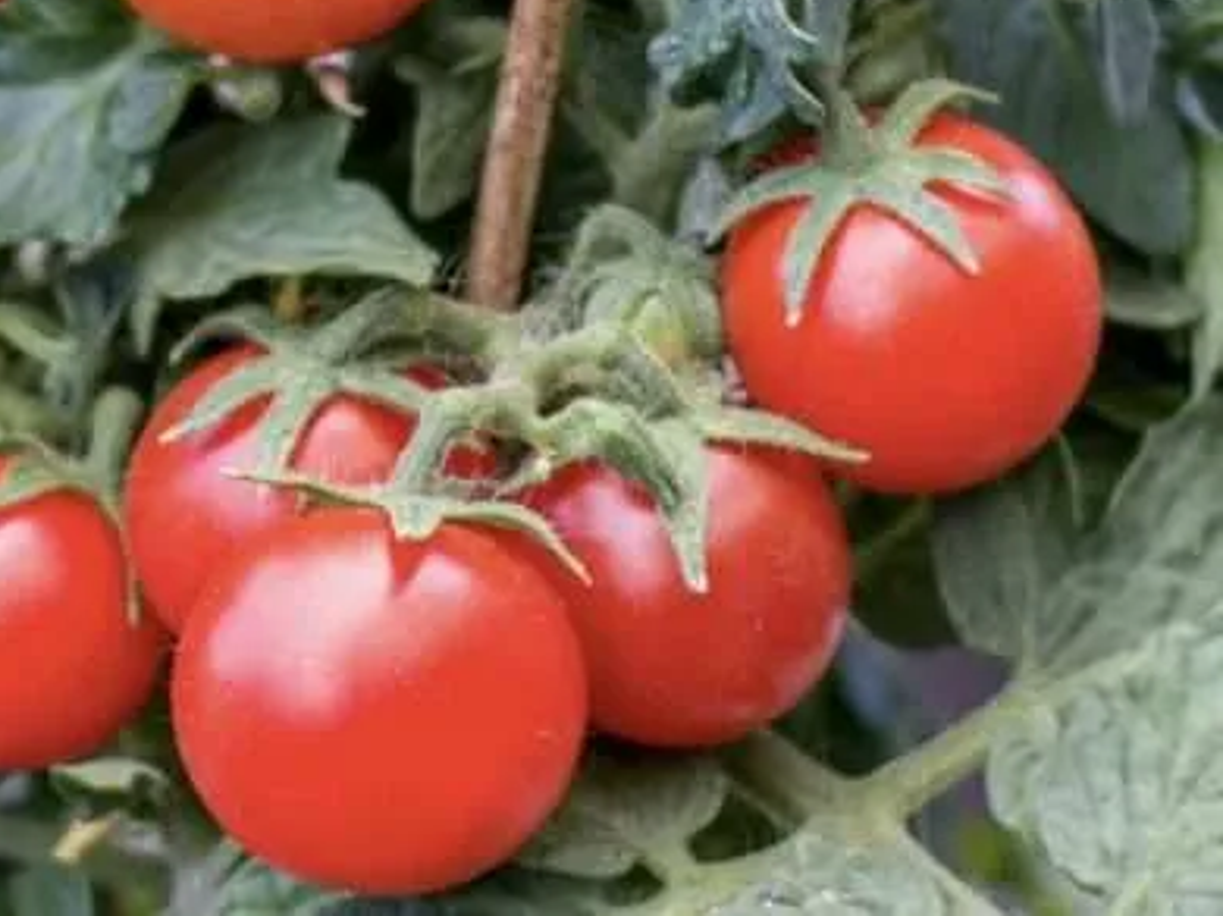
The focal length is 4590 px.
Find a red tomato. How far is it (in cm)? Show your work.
Location: (381, 704)
Endpoints: (177, 672), (581, 735)
Size in the image = sqrt((581 - 177)**2 + (735 - 672)**2) = 409 px
Real size ~ 3.7 cm
Distance = focal length * real size / size in the image = 4590 * 3.7 / 409 = 41.5 cm
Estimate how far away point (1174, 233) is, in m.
0.48
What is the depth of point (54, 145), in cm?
46.8
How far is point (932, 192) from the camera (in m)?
0.43
